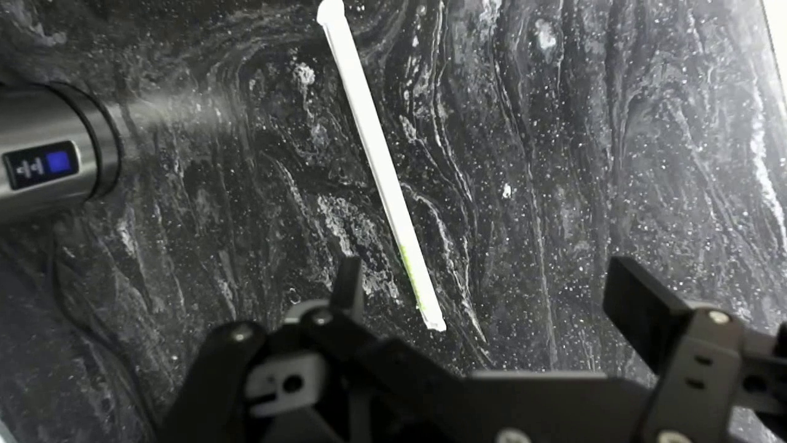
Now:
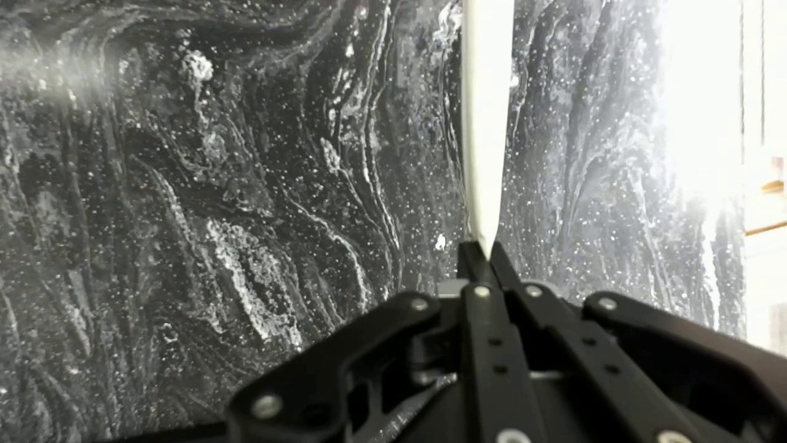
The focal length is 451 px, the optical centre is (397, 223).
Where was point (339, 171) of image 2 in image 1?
[416, 140]
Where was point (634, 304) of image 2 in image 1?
on the gripper
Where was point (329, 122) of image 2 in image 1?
[404, 102]
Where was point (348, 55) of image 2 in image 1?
[414, 45]
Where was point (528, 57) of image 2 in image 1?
[561, 19]
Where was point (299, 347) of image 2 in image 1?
[397, 299]
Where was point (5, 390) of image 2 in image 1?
[176, 357]
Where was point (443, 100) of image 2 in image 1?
[494, 68]
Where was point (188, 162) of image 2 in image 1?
[301, 151]
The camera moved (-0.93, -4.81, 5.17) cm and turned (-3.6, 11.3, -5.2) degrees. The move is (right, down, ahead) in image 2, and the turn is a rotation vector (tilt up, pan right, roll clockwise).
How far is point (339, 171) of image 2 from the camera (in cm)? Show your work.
In image 1: (416, 140)
Lens distortion: small
With the camera's turn undone = (416, 140) rotated by (3.6, -11.3, 5.2) degrees = (335, 107)
Disparity in y = 107 - 171 = -64 px
Pixels from centre = 107 - 223 = -116 px
Depth = (focal length * move down - pixels from centre * move ahead) / disparity = (451 * (-4.81) - (-116) * 5.17) / (-64) = (-2169.31 - (-599.72)) / (-64) = -1569.59 / (-64) = 24.5 cm
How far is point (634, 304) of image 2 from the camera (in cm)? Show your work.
In image 1: it moves with the camera, so can't triangulate
Depth: about 12.0 cm
